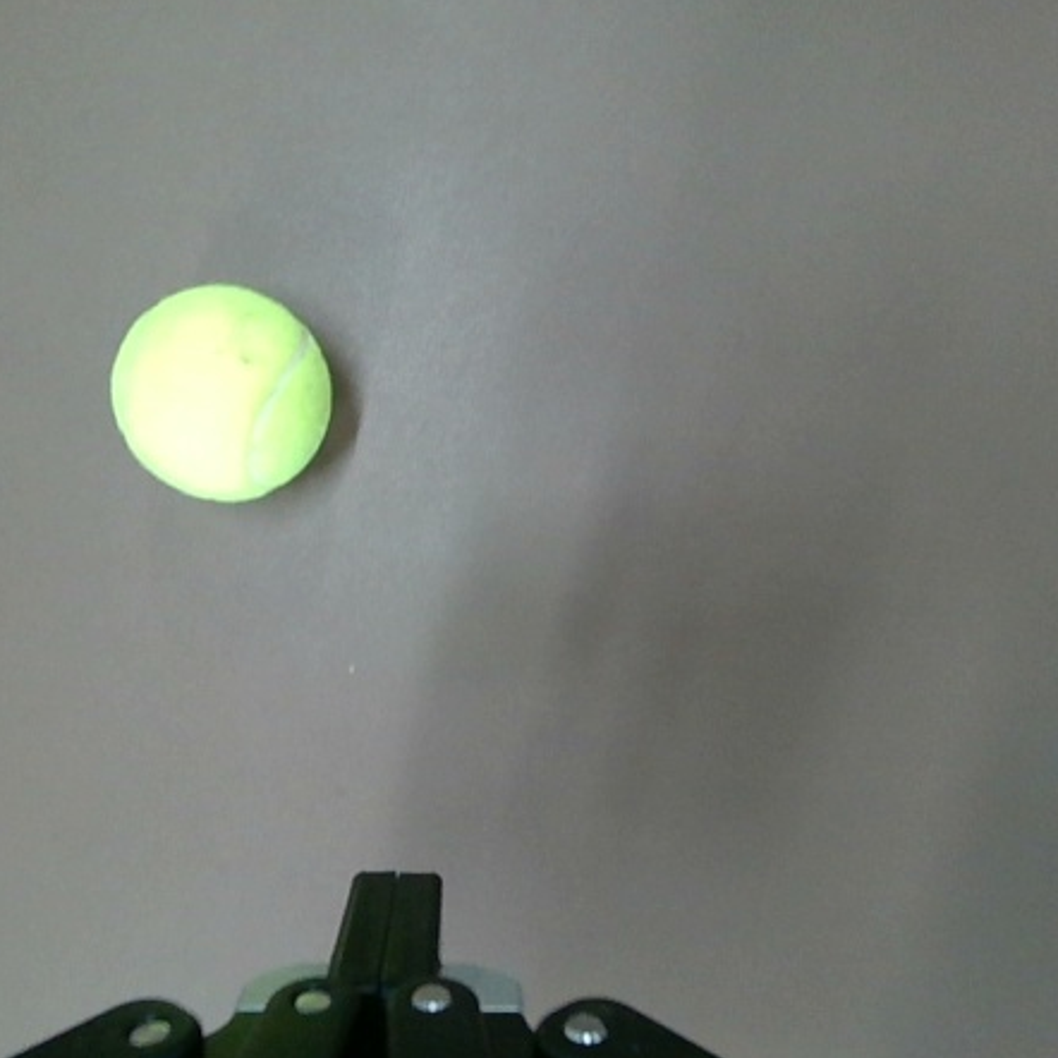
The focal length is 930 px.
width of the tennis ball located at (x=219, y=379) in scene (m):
0.066
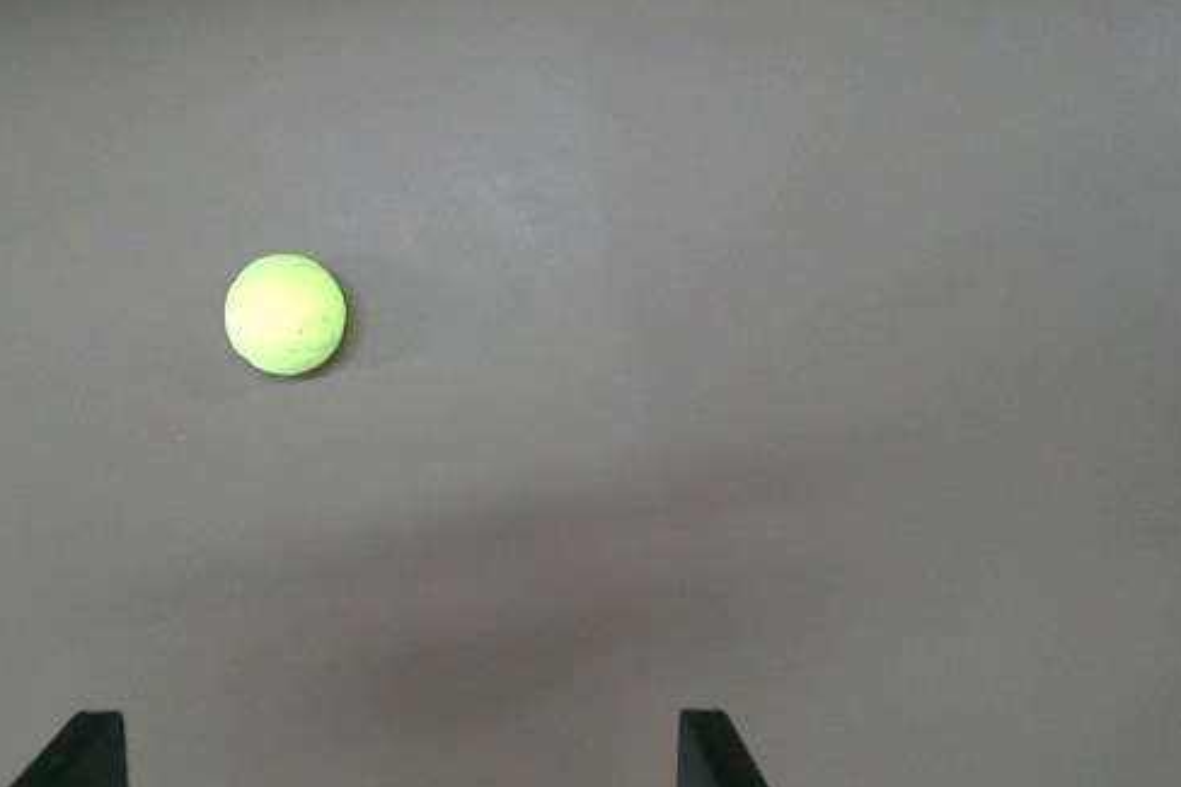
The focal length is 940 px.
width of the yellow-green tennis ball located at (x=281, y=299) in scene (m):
0.070
